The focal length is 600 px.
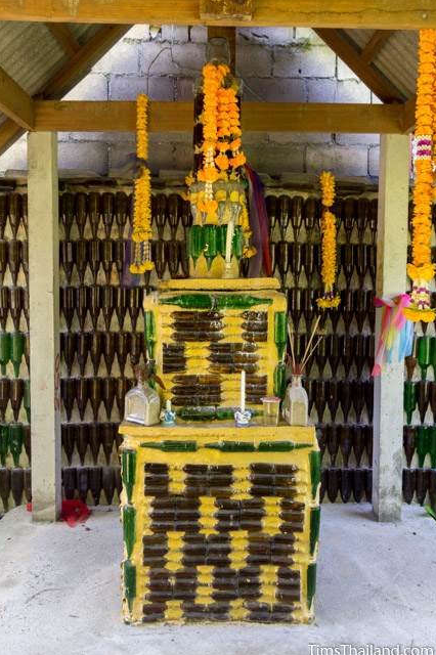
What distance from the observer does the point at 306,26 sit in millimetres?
2904

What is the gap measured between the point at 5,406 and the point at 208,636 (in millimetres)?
3086

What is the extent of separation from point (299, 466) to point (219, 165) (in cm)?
186

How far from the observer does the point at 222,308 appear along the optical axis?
11.9 feet

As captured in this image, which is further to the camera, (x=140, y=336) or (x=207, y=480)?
(x=140, y=336)

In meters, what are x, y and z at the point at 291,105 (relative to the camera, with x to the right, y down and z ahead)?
(0.58, -1.75, 4.76)

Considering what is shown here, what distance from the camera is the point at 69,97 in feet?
19.2

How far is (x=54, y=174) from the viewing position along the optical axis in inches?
194

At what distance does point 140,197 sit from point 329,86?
8.34 feet

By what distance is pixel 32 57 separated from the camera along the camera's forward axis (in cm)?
442

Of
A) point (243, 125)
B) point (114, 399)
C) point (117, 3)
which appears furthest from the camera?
point (114, 399)

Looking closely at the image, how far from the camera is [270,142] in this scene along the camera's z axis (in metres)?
5.97

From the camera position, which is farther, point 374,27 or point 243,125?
point 243,125

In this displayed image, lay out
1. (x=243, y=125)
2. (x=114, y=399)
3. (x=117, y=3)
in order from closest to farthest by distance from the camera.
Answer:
(x=117, y=3) < (x=243, y=125) < (x=114, y=399)

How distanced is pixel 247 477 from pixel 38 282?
2506mm

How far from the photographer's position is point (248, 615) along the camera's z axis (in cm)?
341

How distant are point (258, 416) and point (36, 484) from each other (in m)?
2.29

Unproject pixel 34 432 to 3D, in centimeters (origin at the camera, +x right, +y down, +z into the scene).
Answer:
(-150, 86, 491)

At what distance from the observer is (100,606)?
11.8 feet

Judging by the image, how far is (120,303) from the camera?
555 centimetres

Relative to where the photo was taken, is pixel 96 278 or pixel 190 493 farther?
pixel 96 278

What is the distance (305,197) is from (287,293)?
0.92m

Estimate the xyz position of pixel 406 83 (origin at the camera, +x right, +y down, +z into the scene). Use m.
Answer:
(1.46, -1.89, 4.66)
